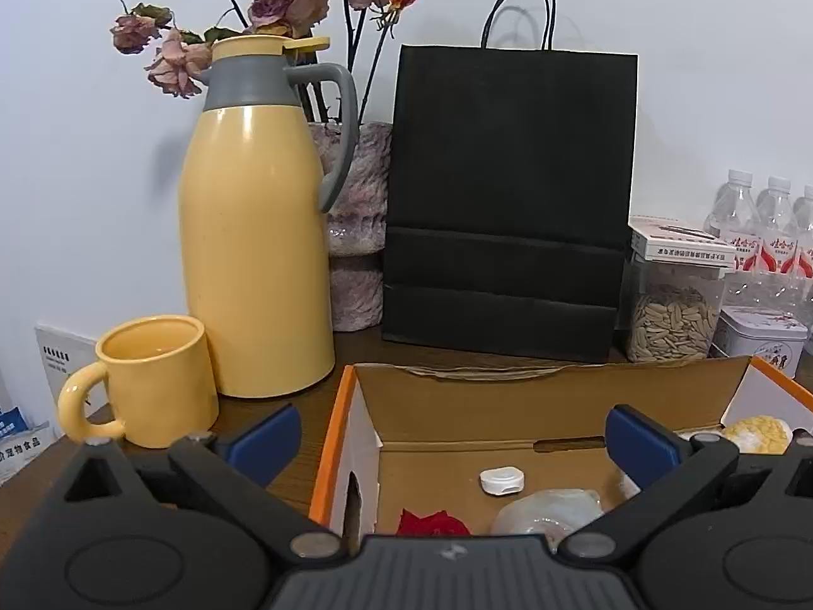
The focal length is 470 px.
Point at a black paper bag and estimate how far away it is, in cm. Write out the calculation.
Location: (508, 207)
Endpoints: (388, 194), (627, 209)
Apparent size = sqrt((627 - 388)^2 + (209 - 194)^2) = 239 px
Real size ≈ 24.7 cm
Distance from the camera = focal length * real size / apparent size = 470 * 24.7 / 239 = 48.6 cm
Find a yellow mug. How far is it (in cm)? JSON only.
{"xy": [154, 366], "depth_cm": 27.9}
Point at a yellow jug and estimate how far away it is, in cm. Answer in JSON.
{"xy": [256, 187], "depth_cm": 33.7}
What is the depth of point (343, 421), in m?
0.243
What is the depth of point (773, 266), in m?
0.485
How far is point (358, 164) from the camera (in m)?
0.473
